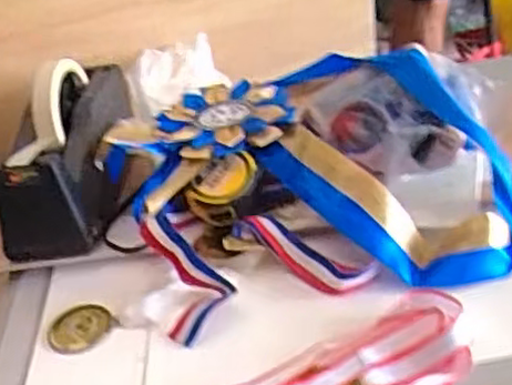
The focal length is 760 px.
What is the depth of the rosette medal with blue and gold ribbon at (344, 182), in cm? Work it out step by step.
Edge pixels: (297, 70), (511, 264)
Physical span ~ 26.2 cm
Span in pixels = sqrt((511 - 297)**2 + (264 - 70)**2) = 289 px
Distance from the camera = focal length * physical span / span in pixels = 760 * 26.2 / 289 = 68.9 cm
